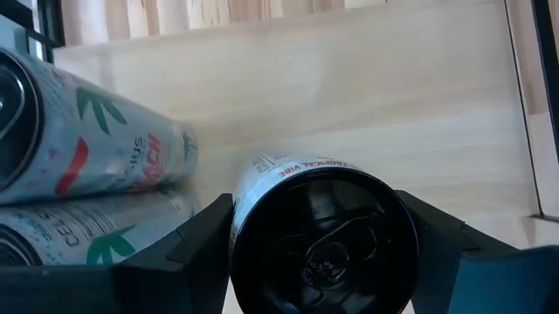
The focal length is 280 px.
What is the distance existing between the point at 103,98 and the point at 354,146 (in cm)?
18.4

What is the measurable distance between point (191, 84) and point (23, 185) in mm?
173

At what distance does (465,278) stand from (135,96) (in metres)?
0.266

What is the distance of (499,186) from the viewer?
23.6 centimetres

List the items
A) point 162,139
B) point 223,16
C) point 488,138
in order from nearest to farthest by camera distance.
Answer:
point 162,139, point 488,138, point 223,16

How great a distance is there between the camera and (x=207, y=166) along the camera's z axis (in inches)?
9.62

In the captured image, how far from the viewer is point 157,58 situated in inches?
9.87

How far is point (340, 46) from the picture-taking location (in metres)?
0.245

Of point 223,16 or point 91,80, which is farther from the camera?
point 223,16

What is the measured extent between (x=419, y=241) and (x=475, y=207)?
202 millimetres

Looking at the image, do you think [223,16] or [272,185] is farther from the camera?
[223,16]

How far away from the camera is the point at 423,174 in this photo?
23.9cm

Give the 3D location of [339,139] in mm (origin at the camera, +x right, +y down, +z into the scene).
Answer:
(50, -17, 242)

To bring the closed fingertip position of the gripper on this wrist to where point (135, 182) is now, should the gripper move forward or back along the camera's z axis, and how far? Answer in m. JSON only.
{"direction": "forward", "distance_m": 0.053}

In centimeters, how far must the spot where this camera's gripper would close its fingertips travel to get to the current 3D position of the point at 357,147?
14.6

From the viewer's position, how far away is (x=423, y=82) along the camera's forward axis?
0.793 feet

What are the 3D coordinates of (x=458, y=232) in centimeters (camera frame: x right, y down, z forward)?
(4.5, 1.9, 7.1)

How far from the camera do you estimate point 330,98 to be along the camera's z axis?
9.61 inches

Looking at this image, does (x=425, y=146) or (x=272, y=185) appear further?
(x=425, y=146)

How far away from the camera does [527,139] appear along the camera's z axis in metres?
0.236

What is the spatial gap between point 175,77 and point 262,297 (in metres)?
0.223

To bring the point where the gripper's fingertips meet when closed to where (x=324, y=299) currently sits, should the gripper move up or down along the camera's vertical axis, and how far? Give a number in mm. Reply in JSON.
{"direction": "down", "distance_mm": 21}

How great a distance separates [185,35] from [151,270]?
0.817ft

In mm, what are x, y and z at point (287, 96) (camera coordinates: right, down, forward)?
(6, -55, 245)

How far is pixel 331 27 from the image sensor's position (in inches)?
9.69

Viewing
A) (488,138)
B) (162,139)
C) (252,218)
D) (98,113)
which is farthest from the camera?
(488,138)

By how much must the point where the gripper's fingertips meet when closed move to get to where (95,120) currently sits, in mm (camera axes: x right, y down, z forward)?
(-85, -35, 4)
